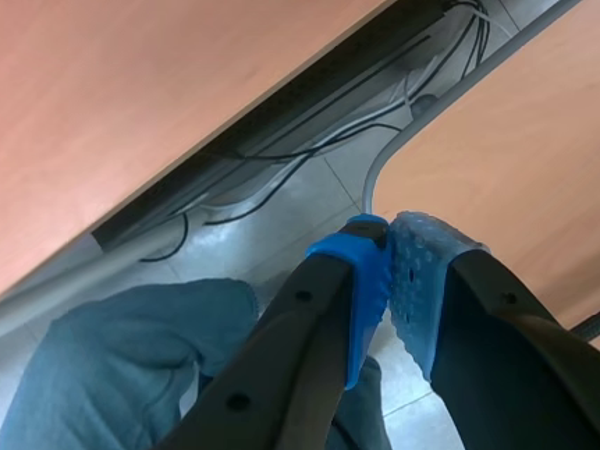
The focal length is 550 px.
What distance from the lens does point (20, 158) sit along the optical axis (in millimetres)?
486

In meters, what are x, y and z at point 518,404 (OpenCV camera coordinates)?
(0.032, 0.026, 0.077)

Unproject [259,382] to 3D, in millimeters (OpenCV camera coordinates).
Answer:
(-5, 20, 71)

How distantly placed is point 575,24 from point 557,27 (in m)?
0.011

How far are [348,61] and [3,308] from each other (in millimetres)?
489

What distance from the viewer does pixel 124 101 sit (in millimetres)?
447

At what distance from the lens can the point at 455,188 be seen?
374 millimetres

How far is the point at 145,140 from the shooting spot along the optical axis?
45.2 centimetres

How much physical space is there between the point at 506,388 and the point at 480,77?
317 millimetres

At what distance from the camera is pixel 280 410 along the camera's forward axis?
2.64 inches

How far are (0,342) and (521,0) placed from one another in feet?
4.763

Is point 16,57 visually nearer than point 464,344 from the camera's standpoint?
No

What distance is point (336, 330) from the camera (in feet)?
0.315

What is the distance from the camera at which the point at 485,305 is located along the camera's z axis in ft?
0.282

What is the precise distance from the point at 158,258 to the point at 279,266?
27.8cm

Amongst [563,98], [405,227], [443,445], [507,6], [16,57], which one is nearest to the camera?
[405,227]

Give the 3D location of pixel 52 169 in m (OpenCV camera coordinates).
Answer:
(-0.211, -0.048, 0.481)

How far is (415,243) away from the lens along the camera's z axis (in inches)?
4.50

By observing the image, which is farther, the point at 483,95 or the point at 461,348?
the point at 483,95

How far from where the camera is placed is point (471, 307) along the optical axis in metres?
0.091

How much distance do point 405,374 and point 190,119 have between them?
970 mm

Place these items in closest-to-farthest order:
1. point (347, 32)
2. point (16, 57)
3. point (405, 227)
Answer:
1. point (405, 227)
2. point (347, 32)
3. point (16, 57)

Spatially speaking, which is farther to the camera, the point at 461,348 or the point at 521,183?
the point at 521,183
